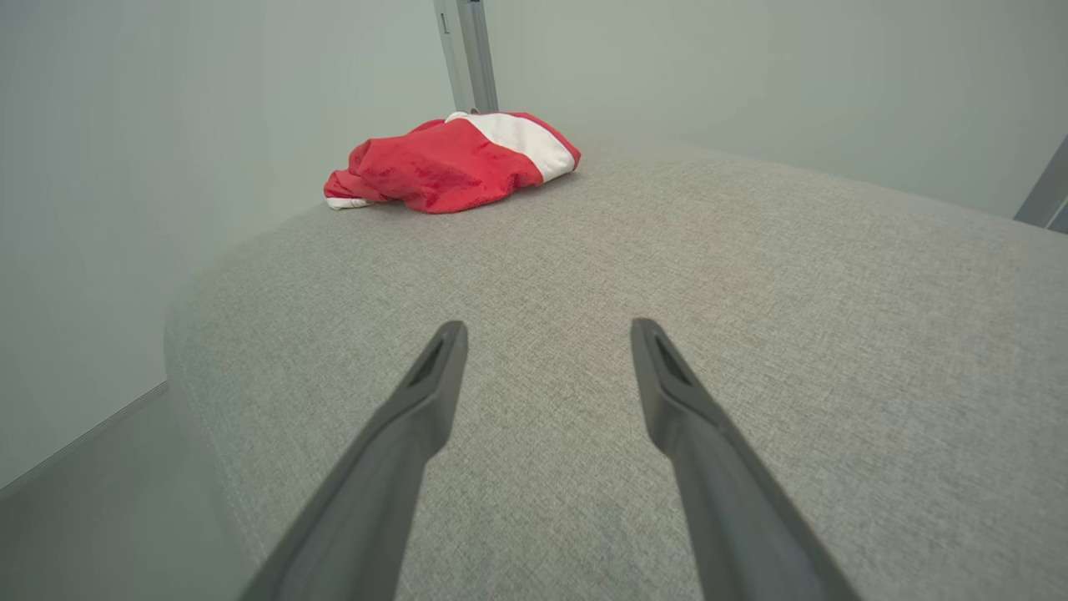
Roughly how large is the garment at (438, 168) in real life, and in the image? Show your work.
Actual span ≈ 23.3 cm
Opposite edges: (328, 203), (557, 131)
Span in the image = √((557 − 328)² + (203 − 131)²) = 240 px
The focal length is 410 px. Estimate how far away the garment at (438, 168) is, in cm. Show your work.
Depth = focal length × actual span ÷ span in the image = 410 × 23.3 ÷ 240 = 39.8 cm
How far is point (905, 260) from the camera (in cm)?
23.7
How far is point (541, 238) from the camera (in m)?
0.301
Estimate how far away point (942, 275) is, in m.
0.223
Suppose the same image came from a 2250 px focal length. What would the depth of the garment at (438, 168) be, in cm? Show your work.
Depth = focal length × actual span ÷ span in the image = 2250 × 23.3 ÷ 240 = 218.4 cm
